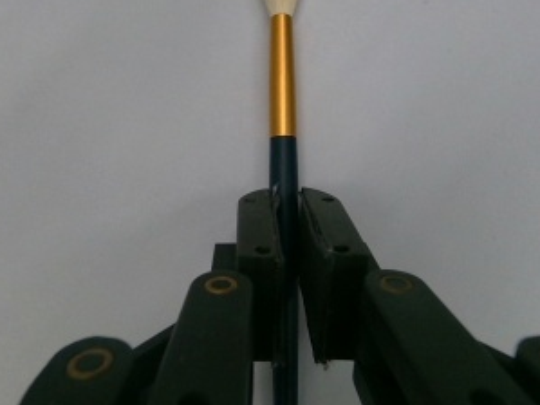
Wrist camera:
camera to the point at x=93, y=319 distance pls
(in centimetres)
~10.7cm
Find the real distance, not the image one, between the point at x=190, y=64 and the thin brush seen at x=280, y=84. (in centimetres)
~2.8cm
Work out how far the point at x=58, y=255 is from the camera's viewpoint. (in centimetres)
~10.9cm
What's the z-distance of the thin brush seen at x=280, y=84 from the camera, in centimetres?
~11.2cm
